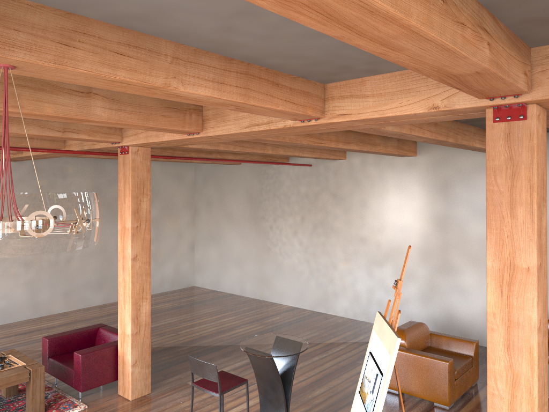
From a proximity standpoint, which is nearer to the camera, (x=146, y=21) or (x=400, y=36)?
(x=400, y=36)

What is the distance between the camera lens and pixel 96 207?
215 centimetres

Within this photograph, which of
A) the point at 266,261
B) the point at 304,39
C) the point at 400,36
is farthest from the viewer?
the point at 266,261

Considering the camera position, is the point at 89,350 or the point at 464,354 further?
the point at 464,354

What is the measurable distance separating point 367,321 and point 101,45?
26.2 feet

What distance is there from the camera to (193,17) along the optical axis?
2272 millimetres

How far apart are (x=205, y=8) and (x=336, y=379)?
5.55 m

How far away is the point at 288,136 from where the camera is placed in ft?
18.8

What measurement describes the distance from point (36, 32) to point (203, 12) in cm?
74

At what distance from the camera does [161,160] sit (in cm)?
959

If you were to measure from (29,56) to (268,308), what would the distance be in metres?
8.74

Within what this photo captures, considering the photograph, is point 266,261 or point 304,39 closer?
point 304,39

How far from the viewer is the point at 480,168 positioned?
7.73m

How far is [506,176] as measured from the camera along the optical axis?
9.76ft

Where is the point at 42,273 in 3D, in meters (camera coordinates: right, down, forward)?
(-4.65, 1.79, 9.53)

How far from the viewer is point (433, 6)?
1.72 metres

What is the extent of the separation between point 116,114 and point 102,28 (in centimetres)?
175

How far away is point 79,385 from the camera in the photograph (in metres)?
5.64

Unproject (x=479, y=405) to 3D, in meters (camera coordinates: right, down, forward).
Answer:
(2.42, 2.61, 5.61)

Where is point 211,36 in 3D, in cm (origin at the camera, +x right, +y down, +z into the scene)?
(-34, -79, 256)

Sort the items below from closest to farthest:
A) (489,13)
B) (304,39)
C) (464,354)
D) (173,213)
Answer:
1. (489,13)
2. (304,39)
3. (464,354)
4. (173,213)

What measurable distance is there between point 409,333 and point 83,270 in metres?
7.10

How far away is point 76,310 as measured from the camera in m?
9.96
